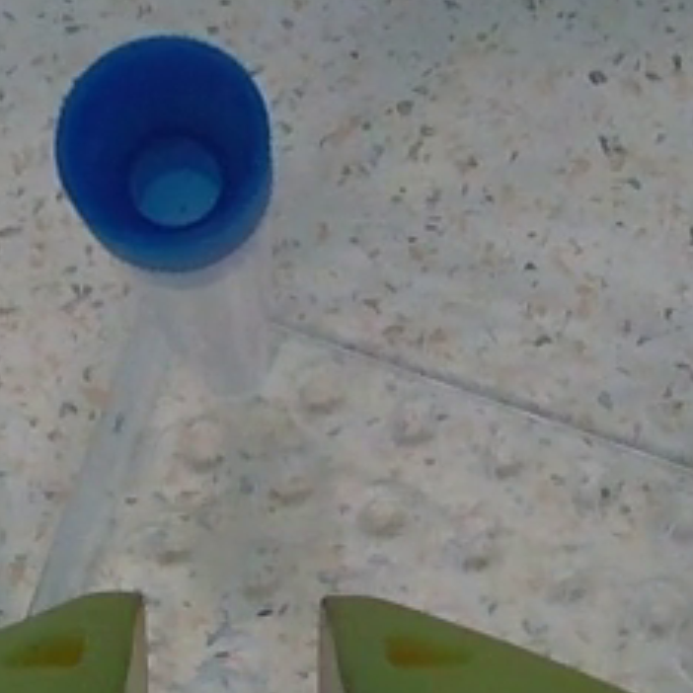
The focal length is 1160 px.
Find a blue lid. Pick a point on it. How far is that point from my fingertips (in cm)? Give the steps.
Where the fingertips would meet: at (240, 661), depth ~ 9.3 cm
Blue lid: at (164, 137), depth ~ 8.5 cm
Ahead = object depth - fingertip depth = 8.5 - 9.3 = -0.8 cm
Right of the fingertips ~ -0.6 cm
Down from the fingertips ~ -4.1 cm
Straight-line distance = sqrt(ahead**2 + right**2 + down**2) = sqrt((-0.8)**2 + (-0.6)**2 + (-4.1)**2) = 4.2 cm
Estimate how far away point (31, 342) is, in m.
0.242
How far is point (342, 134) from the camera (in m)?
0.250
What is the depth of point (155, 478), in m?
0.236
